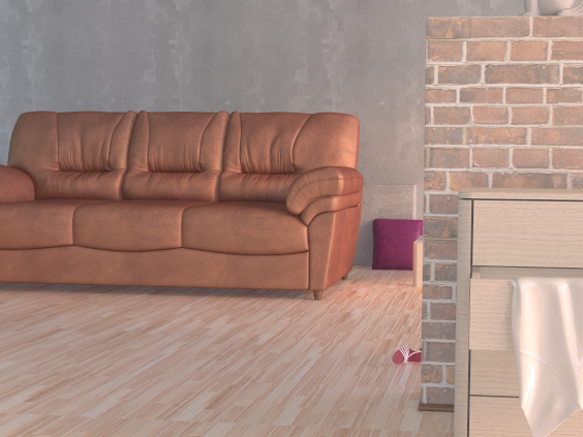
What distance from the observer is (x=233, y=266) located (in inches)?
179

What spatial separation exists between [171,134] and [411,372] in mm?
2810

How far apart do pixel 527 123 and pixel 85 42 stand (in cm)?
469

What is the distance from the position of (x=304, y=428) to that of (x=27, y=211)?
2842 millimetres

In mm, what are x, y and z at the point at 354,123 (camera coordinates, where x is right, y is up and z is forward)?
(358, 541, 5233)

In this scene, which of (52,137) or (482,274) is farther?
(52,137)

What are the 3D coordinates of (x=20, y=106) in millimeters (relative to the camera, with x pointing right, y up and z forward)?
(-1872, 771, 6624)

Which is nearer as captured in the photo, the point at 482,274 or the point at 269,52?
the point at 482,274

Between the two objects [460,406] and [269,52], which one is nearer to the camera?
[460,406]

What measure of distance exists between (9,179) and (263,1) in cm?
208

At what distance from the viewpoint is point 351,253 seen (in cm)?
518

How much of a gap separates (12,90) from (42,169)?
1409 mm

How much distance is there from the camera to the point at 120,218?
4.64 meters

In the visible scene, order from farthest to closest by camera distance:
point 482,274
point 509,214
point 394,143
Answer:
point 394,143 > point 482,274 > point 509,214

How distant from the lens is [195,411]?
2492 millimetres

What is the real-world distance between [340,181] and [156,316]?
1.08m

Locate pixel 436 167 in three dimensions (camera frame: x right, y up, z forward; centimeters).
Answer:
(39, 14, 242)

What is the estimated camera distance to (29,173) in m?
5.48

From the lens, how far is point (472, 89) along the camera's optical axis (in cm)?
239

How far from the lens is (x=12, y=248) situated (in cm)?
479

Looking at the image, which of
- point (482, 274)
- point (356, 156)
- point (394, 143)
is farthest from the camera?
point (394, 143)

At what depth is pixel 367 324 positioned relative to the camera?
12.5 feet

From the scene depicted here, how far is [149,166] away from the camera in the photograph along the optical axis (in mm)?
5358
